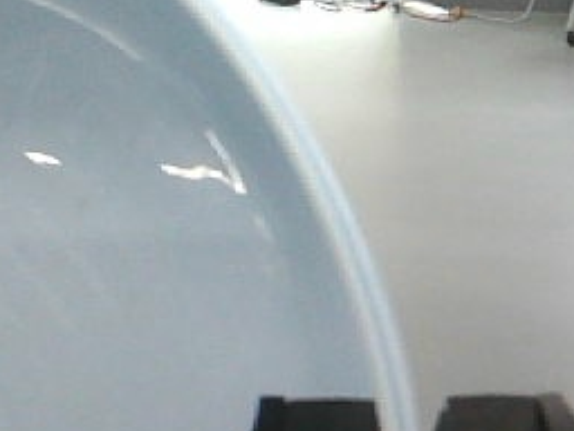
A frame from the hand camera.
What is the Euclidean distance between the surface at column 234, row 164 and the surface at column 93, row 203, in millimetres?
The distance is about 21mm.
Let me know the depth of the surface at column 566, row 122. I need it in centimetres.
It's about 327.0cm away.
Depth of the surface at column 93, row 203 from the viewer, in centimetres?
The surface at column 93, row 203 sits about 15.6cm away.
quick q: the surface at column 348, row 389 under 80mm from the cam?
No.
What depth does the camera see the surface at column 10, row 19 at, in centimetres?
That's 15.9cm.
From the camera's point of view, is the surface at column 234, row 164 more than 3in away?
Yes.
